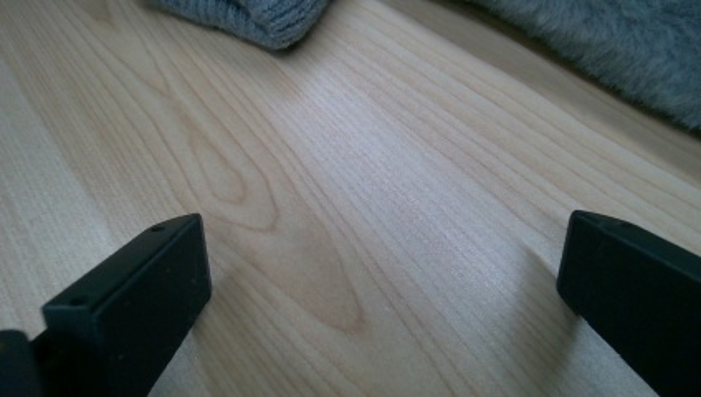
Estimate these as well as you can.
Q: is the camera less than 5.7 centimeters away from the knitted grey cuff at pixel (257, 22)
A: no
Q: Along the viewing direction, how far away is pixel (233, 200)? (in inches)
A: 4.3 inches
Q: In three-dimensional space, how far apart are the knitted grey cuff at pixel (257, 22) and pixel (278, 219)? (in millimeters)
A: 74 millimeters
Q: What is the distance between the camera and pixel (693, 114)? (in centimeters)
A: 11.1 centimeters
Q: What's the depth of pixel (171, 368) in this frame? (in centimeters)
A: 8.7 centimeters
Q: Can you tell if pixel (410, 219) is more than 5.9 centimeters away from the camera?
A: yes
